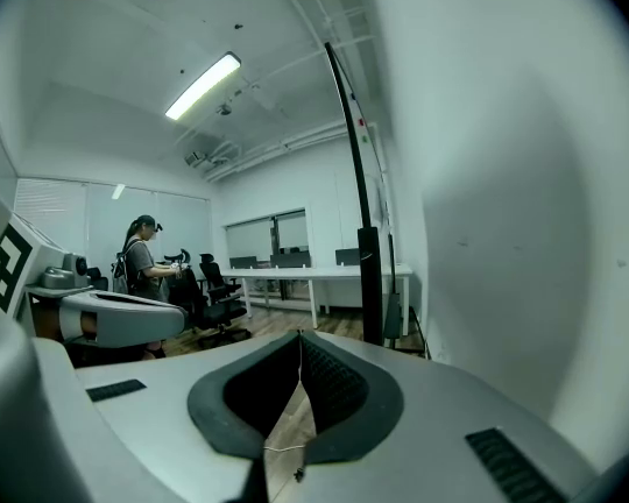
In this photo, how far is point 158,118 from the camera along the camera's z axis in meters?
2.066

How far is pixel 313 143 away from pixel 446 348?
3190 millimetres

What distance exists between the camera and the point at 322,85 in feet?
7.069

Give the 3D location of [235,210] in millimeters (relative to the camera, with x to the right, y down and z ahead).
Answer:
(-1699, -895, 3526)

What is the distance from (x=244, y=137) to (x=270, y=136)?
2.216 ft

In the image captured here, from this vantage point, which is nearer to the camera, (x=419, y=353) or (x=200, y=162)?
(x=419, y=353)

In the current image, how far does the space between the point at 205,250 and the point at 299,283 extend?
6.870ft

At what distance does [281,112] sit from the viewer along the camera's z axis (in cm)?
263.8

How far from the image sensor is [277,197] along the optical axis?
10.219 ft

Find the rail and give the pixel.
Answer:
[358,177]

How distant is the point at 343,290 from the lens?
270.8 centimetres

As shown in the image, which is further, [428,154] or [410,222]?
[410,222]

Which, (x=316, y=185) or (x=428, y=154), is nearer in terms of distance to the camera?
(x=428, y=154)

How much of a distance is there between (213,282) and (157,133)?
10.471 ft

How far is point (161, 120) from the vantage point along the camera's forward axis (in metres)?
2.159

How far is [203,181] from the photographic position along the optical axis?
328.5 centimetres

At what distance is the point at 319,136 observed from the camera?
2507 mm

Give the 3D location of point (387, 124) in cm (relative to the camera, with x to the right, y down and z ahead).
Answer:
(119.8, -200.8, 233.7)
